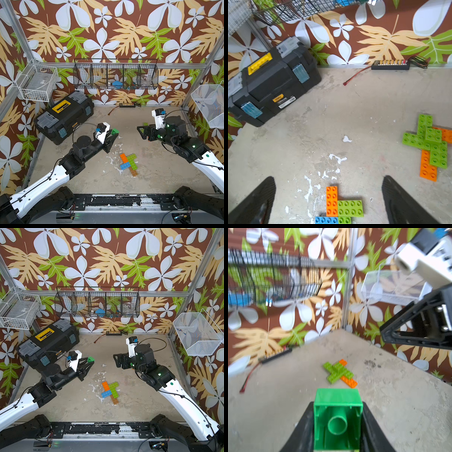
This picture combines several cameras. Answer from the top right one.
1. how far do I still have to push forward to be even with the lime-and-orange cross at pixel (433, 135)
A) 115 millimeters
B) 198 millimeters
B
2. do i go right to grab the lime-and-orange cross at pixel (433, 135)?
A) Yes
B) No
A
